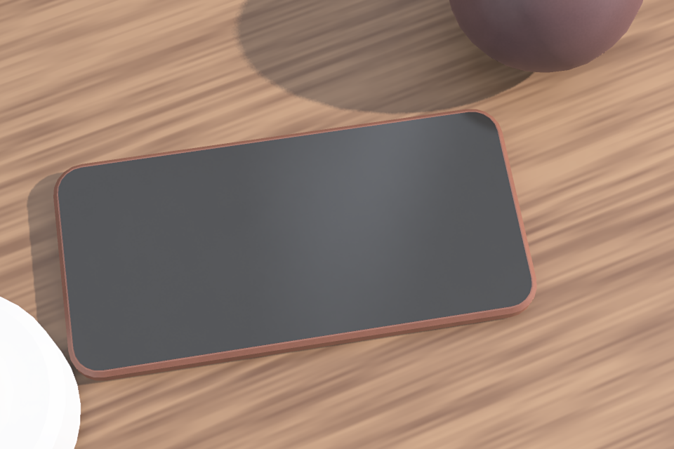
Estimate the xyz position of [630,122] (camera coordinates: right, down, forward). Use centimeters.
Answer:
(10.7, -3.7, 45.3)

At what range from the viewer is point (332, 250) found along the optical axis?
425 mm

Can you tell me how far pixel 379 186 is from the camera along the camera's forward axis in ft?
1.42

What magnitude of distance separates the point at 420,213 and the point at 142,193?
0.317ft

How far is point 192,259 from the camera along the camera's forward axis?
0.42 metres

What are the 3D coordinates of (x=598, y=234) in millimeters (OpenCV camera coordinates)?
(92, 4, 438)

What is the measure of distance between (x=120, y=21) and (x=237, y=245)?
0.10 m

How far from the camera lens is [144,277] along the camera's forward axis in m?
0.42

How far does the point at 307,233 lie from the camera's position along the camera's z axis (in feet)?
1.40

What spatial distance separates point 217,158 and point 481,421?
0.13 metres

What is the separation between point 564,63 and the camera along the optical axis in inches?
16.69

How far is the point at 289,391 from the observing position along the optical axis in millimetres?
416

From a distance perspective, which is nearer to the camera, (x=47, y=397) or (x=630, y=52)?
(x=47, y=397)

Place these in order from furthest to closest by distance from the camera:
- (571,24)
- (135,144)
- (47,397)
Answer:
(135,144) → (571,24) → (47,397)

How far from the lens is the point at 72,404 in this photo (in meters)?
0.40

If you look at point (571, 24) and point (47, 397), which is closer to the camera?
point (47, 397)

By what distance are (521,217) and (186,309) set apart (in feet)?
0.40
